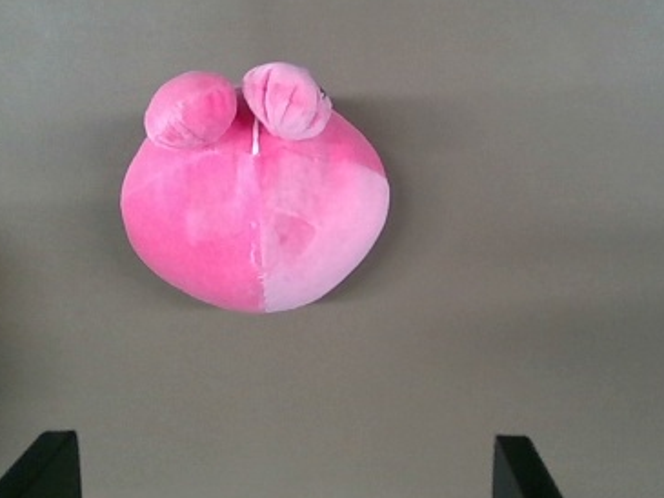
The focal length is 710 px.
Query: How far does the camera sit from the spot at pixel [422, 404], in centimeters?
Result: 62.1 centimeters
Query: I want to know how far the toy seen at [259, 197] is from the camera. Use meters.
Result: 0.442 meters
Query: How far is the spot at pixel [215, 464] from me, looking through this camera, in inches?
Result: 25.0 inches
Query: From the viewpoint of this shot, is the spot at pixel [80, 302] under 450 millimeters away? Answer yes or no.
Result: No
